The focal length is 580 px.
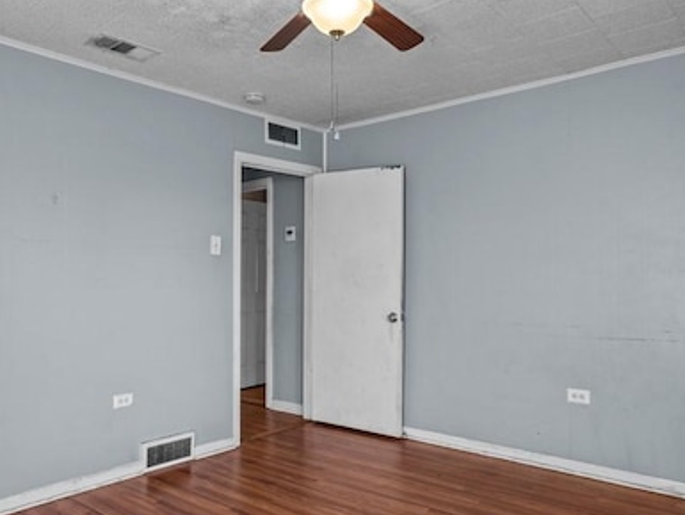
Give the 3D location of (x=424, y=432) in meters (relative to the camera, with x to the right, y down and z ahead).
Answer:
(0.64, 1.39, 4.62)

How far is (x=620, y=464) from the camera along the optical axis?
3.79m

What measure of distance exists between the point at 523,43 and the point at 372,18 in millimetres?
1418

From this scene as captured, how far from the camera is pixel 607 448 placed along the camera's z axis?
383 cm

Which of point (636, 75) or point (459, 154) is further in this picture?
point (459, 154)

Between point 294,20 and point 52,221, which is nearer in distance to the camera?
point 294,20

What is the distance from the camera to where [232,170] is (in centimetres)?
445

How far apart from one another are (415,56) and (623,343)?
7.29 ft

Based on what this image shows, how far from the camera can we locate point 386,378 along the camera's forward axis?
471cm

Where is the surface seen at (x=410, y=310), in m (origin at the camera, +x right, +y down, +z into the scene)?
(0.54, 0.44, 4.78)

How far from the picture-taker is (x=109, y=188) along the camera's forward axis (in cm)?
361

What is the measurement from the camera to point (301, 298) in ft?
18.2

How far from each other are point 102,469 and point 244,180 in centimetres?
348

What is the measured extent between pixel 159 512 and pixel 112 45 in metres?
2.66

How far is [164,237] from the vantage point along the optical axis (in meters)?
3.95

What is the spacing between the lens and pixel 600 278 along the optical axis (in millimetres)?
3937

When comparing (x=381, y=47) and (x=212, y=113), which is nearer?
(x=381, y=47)

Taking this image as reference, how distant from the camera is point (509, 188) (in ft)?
14.2

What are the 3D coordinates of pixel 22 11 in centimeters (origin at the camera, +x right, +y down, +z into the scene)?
(-160, -122, 284)

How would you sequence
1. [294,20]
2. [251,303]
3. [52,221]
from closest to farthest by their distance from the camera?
[294,20], [52,221], [251,303]

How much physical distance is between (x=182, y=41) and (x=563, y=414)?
338cm

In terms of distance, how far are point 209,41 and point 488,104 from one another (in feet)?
7.05

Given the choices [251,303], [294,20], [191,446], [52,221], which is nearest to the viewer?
[294,20]
